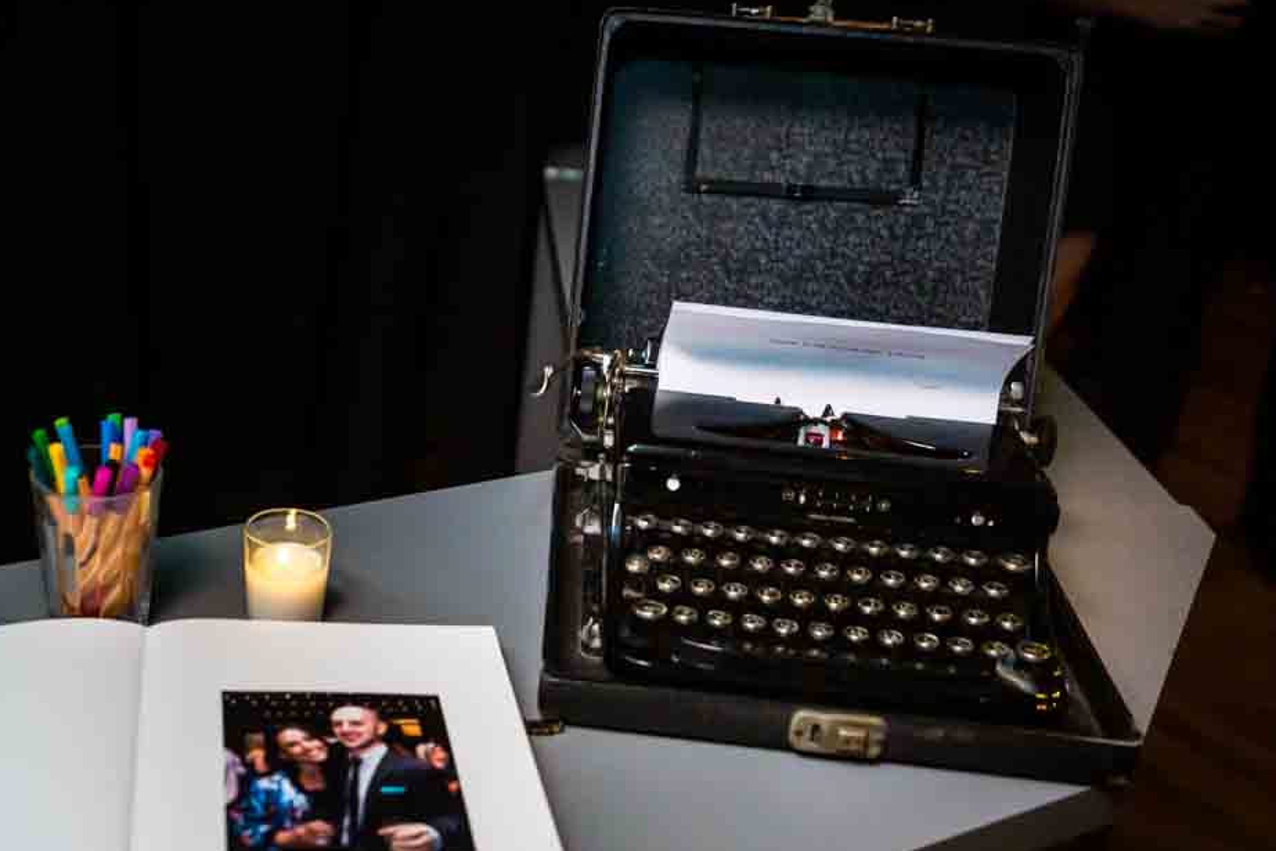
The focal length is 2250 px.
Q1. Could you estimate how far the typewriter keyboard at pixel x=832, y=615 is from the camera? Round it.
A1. The camera is 143 centimeters from the typewriter keyboard at pixel x=832, y=615.

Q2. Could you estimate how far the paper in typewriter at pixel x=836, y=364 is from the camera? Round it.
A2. The camera is 153 centimeters from the paper in typewriter at pixel x=836, y=364.

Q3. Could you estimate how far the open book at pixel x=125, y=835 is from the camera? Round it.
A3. The camera is 123 centimeters from the open book at pixel x=125, y=835.

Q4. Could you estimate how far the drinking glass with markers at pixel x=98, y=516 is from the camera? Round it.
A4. The camera is 139 centimeters from the drinking glass with markers at pixel x=98, y=516.

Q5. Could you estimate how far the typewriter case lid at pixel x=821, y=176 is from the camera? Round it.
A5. The camera is 166 centimeters from the typewriter case lid at pixel x=821, y=176.

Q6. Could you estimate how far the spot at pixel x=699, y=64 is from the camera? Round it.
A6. The camera is 164 centimeters from the spot at pixel x=699, y=64.

